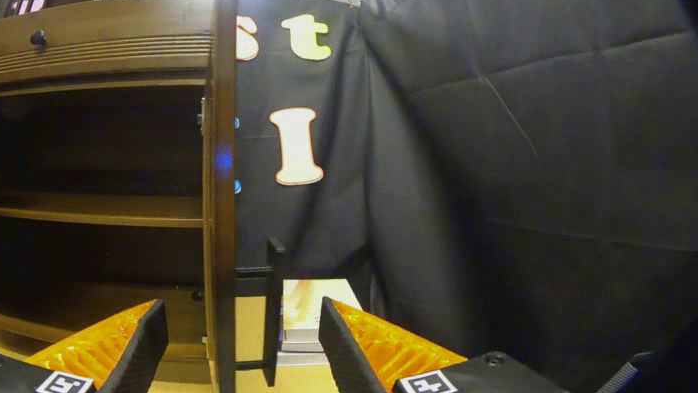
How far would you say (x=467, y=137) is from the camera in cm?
74.3

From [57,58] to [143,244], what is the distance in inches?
22.87

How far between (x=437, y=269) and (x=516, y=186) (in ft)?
1.227

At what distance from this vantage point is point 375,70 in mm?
1171

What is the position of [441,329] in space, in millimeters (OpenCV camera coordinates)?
(290, 418, 819)

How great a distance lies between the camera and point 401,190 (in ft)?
3.365

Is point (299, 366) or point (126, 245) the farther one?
point (126, 245)

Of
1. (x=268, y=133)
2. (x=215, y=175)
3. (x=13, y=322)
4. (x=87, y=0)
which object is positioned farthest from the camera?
(x=268, y=133)

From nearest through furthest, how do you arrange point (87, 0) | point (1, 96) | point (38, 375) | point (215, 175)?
1. point (38, 375)
2. point (215, 175)
3. point (1, 96)
4. point (87, 0)

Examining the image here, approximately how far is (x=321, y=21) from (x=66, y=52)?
118.2cm

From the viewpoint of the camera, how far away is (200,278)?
0.759m

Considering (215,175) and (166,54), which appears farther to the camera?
(166,54)

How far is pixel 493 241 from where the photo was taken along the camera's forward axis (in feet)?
2.275

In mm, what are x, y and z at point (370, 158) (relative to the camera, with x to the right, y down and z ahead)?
(82, -153, 1164)

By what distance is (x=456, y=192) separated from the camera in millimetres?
819

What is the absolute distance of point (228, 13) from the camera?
0.129 metres

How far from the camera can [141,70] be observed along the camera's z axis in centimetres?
32.4

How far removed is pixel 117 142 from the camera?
1.977 feet

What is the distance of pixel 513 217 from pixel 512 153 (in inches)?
5.75

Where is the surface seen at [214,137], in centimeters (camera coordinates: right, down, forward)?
(-6.2, -3.1, 13.8)

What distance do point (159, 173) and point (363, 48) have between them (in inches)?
39.94

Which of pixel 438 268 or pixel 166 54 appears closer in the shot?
pixel 166 54

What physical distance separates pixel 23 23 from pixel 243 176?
0.893 meters
